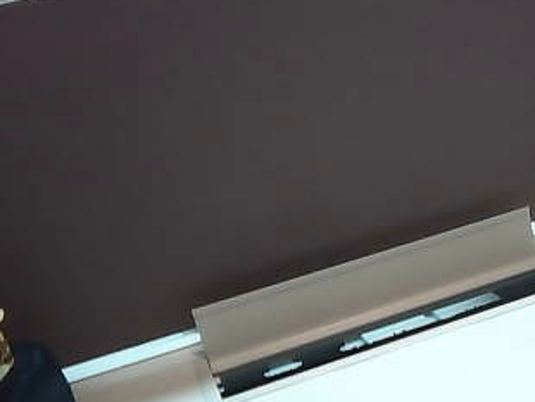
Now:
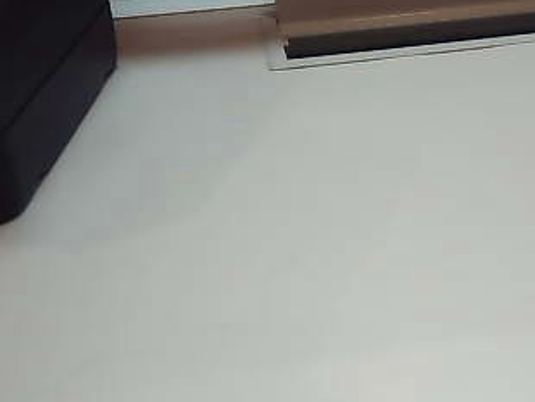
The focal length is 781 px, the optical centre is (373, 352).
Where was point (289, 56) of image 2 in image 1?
[223, 394]
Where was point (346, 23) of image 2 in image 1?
[262, 350]
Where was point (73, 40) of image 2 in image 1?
out of view
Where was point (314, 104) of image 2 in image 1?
out of view
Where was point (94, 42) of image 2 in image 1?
out of view
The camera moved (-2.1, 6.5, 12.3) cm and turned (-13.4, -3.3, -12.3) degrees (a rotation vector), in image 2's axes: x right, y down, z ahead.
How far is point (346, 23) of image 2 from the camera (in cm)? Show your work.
Match in image 1: (262, 350)
Lens distortion: small
Corrected for the turn = (262, 350) rotated by (13.4, 3.3, 12.3) degrees = (328, 146)
Parallax in y = 146 − 23 = 123 px
Pixels from centre = 146 − 352 = -206 px
Depth = (focal length × move down − pixels from centre × move ahead) / parallax = (781 × 6.5 − (-206) × 12.3) / 123 = (5076.5 − (-2533.8)) / 123 = 7610.3 / 123 = 61.9 cm
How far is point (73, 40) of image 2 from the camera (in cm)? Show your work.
Match in image 1: out of view, so can't triangulate
Depth by eye ≈ 48.0 cm
